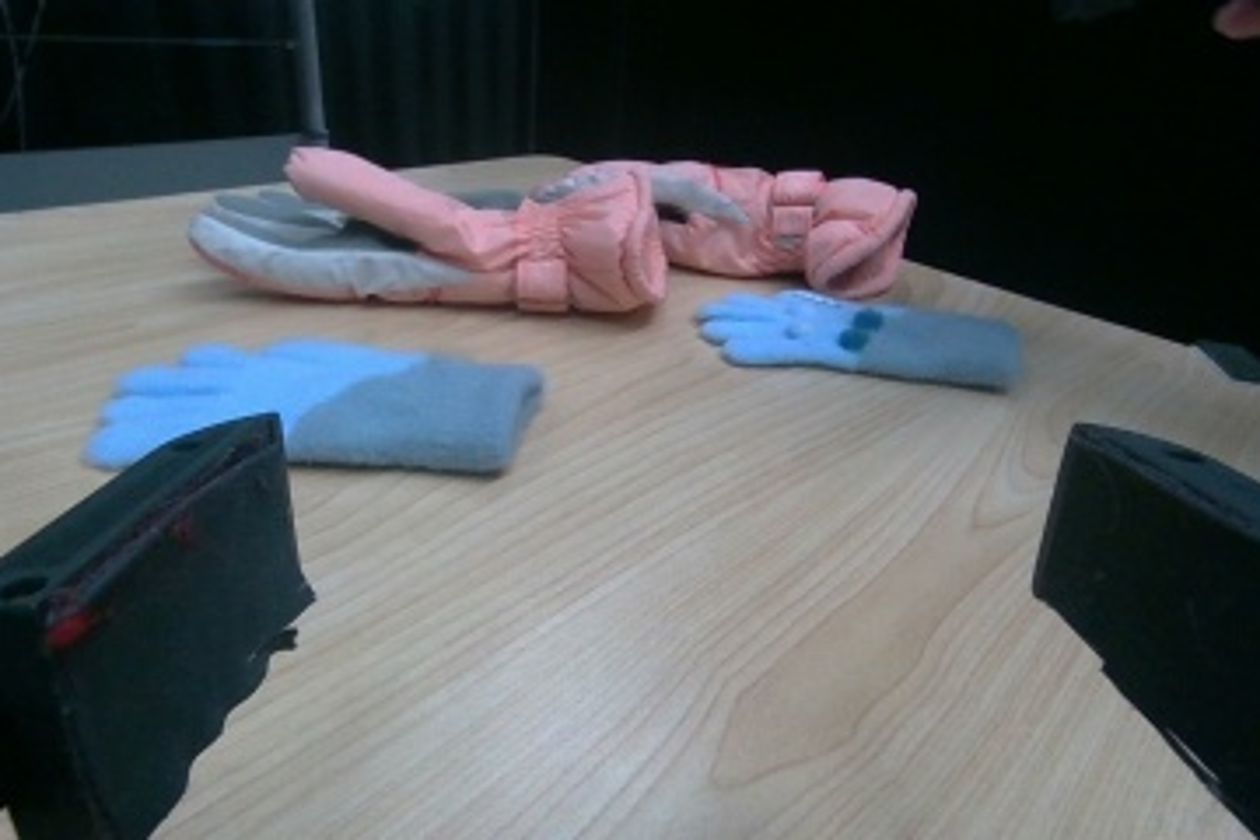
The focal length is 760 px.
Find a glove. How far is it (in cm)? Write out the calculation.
Position in the image: (792, 327)
Edges: (700, 320), (1021, 353)
Apparent size = sqrt((1021 - 700)^2 + (353 - 320)^2) = 323 px
True size ≈ 13.4 cm
Depth = focal length * true size / apparent size = 760 * 13.4 / 323 = 31.5 cm
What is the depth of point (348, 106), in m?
1.188
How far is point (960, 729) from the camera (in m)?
0.162
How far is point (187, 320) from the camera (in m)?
0.311
